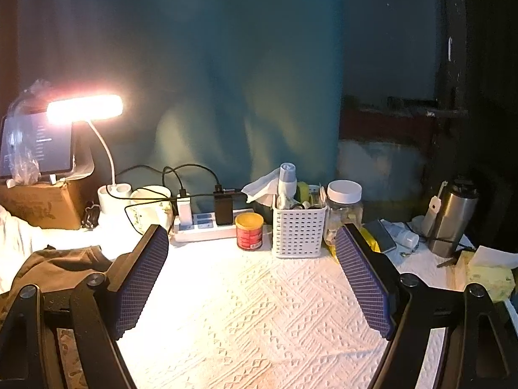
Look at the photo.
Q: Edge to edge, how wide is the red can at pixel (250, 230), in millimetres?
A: Probably around 53 millimetres.
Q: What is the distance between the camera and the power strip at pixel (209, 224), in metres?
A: The power strip at pixel (209, 224) sits about 0.554 metres away.
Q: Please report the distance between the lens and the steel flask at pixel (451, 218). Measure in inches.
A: Looks like 15.4 inches.
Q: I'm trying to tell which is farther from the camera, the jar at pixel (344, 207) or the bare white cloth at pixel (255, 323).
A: The jar, by depth.
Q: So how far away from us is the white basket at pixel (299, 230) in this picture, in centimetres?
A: About 46.5 centimetres from the camera.
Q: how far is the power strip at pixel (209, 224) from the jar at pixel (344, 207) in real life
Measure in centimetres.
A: The distance is about 29.0 centimetres.
